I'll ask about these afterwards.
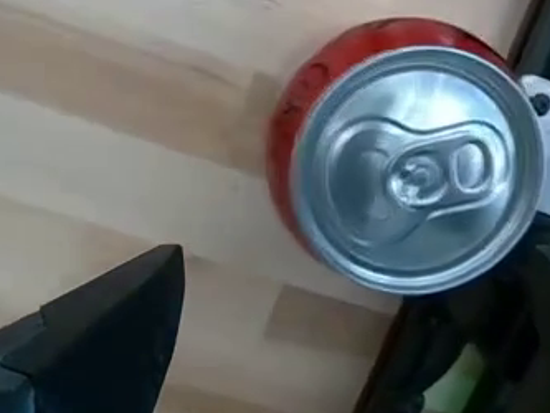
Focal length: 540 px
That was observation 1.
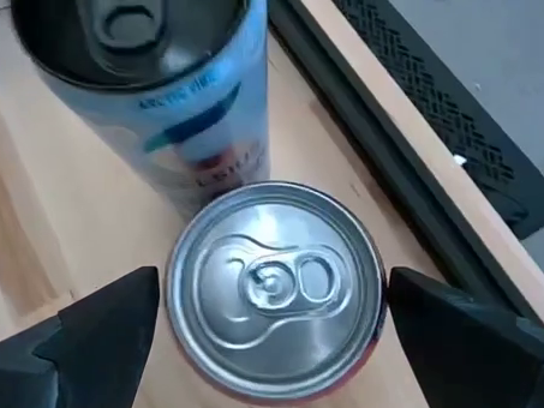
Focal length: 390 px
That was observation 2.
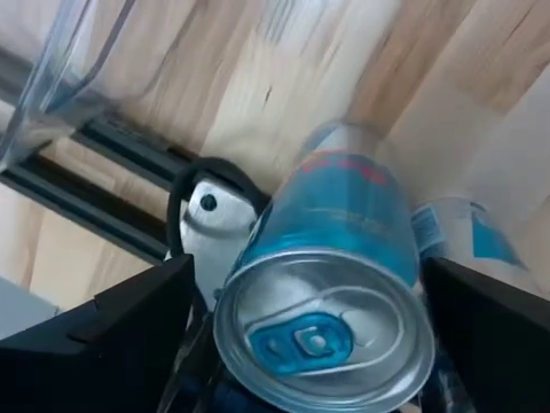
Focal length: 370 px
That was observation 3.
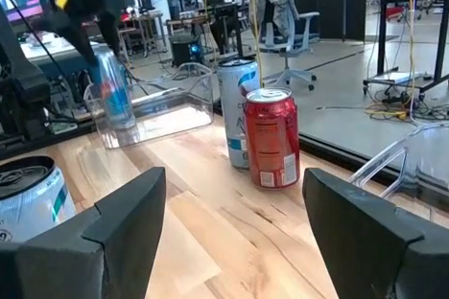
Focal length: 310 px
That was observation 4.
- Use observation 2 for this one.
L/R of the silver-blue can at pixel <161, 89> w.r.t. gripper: left
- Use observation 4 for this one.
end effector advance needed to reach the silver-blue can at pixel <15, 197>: 0.056 metres
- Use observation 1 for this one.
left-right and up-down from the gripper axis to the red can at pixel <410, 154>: right 0.011 metres and up 0.021 metres
